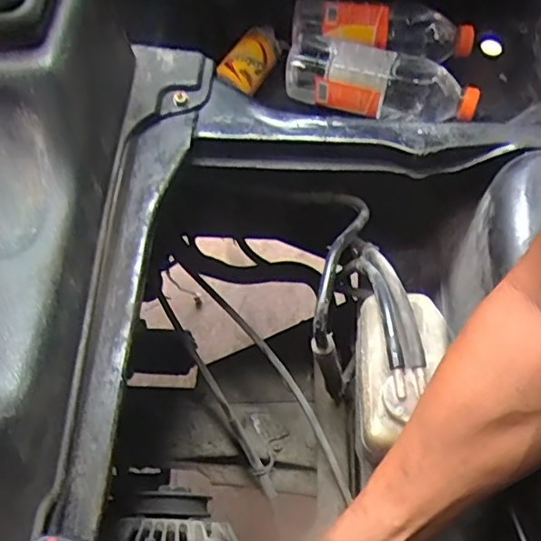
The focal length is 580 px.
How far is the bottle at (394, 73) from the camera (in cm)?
79.1
